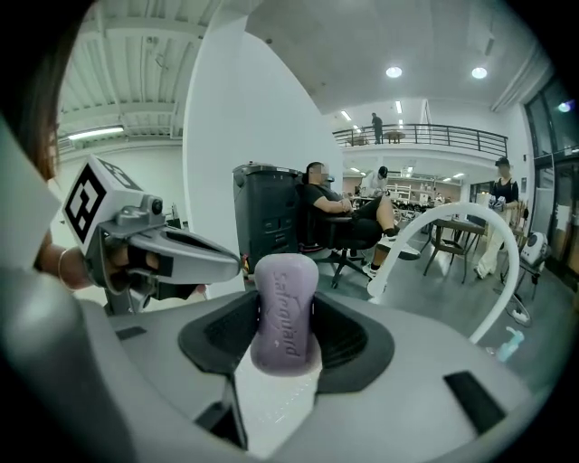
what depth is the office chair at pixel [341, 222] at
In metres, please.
0.992 m.
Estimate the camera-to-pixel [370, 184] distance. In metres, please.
2.275 m.
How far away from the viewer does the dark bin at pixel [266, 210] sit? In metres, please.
1.100 m.
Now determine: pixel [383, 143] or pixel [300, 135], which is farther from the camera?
Pixel [383, 143].
